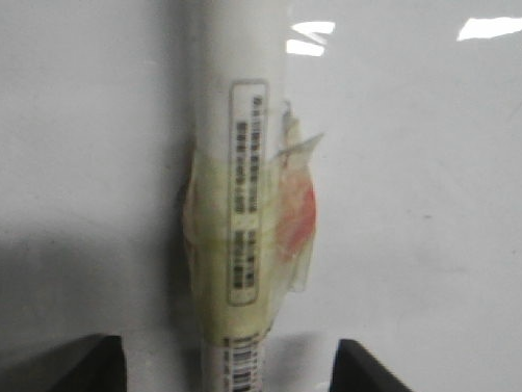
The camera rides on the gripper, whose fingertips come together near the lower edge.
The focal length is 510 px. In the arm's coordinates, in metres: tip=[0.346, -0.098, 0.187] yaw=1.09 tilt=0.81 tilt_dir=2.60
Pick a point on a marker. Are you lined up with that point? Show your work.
Marker: at (243, 254)
Spot straight below the gripper: (227, 374)
Error right in the image ≈ 0.000 m
Error up in the image ≈ 0.018 m
Image right, in the arm's axes = (cos(yaw), sin(yaw)) = (cos(1.09), sin(1.09)) = (0.462, 0.887)
Image up, in the arm's axes = (-sin(yaw), cos(yaw)) = (-0.887, 0.462)
Move = error right × image right + error up × image up = 0.000 × (0.462, 0.887) + 0.018 × (-0.887, 0.462) = (-0.016, 0.008) m
Goal = tip + move = (0.346, -0.098) + (-0.016, 0.008) = (0.330, -0.090) m
Length of the move = √((-0.016)² + 0.008²) = 0.018 m
Lined up (within 0.02 m)? 0.018 < 0.02, so yes
